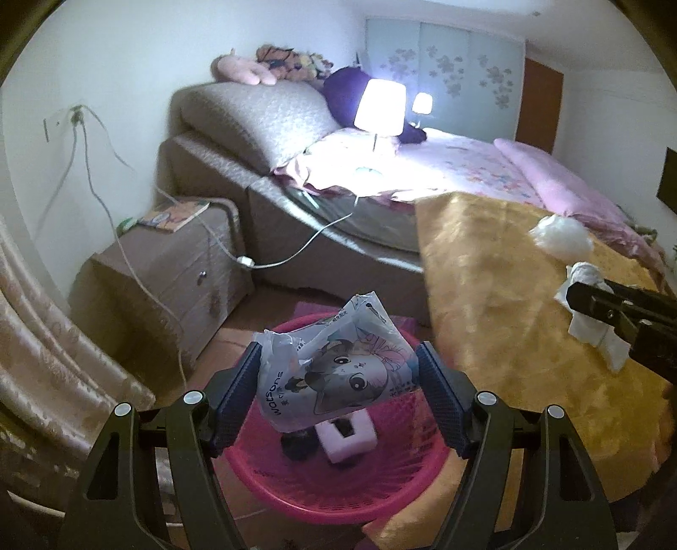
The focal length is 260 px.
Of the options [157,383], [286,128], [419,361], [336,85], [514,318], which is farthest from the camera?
[336,85]

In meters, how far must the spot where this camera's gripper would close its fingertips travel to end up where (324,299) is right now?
0.921

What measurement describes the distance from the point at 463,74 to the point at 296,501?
402.0 centimetres

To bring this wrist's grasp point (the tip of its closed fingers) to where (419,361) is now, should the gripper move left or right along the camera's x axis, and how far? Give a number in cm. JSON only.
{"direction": "right", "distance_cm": 3.6}

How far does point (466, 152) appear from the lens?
54.38 inches

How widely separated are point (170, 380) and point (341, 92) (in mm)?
1664

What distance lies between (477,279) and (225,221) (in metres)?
0.790

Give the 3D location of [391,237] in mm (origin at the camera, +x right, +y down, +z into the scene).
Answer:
(169, -142, 819)

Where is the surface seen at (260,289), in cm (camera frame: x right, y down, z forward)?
(-33.2, 3.2, 109.0)

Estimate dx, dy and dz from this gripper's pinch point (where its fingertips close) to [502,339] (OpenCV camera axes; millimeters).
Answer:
(136, 13, 52)

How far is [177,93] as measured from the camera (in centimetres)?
70.7

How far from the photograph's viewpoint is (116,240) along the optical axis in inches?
25.87

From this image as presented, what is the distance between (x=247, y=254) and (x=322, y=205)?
36.5 cm

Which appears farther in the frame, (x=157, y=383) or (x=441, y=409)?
(x=157, y=383)

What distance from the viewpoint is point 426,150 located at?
1275 millimetres

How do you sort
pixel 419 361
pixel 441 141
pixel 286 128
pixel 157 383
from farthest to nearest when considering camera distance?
pixel 441 141
pixel 286 128
pixel 157 383
pixel 419 361

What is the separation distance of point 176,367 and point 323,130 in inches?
49.23

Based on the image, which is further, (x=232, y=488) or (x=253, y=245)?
(x=253, y=245)

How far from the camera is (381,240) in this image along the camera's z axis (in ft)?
2.727

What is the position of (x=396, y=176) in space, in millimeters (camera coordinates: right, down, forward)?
(211, -385, 886)

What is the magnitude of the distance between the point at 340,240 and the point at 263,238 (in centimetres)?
29.1

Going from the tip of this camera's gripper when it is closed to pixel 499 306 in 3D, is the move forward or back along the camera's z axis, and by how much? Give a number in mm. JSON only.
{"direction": "forward", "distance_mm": 79}

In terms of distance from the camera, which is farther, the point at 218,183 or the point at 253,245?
the point at 253,245

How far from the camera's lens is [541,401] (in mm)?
137

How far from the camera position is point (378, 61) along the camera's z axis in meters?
2.588

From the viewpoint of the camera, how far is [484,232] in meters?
0.307

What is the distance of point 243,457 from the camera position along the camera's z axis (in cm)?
16.9
